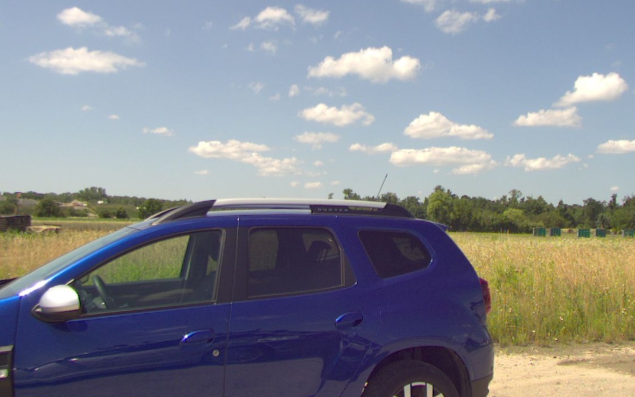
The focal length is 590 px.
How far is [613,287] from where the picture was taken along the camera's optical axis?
931 cm

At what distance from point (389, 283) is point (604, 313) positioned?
6104 mm

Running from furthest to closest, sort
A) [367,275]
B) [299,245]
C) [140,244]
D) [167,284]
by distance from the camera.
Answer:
[299,245], [167,284], [367,275], [140,244]

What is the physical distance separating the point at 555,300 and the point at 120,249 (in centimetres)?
746

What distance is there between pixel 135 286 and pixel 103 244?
51.8 inches

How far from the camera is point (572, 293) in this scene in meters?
8.69

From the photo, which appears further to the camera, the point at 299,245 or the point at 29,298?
the point at 299,245

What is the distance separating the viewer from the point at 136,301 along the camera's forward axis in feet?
15.1

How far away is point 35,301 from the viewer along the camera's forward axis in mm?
2984

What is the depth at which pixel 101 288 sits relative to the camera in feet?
14.7

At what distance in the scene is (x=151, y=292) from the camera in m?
4.50

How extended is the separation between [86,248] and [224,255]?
759 millimetres

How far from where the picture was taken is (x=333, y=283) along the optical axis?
3.57m

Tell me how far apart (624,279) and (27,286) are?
9427mm

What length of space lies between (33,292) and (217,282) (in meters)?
0.92

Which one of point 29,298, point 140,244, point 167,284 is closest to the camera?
point 29,298

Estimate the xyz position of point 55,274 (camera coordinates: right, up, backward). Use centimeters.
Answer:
(-137, -38, -308)

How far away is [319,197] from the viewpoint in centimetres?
405

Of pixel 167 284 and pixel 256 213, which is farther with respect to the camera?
pixel 167 284

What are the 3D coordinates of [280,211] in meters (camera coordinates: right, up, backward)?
(-0.23, -0.08, -3.74)

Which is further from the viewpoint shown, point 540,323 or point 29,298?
point 540,323

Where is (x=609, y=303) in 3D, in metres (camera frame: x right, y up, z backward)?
(4.67, -1.62, -9.32)

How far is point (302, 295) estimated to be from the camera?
4.76m
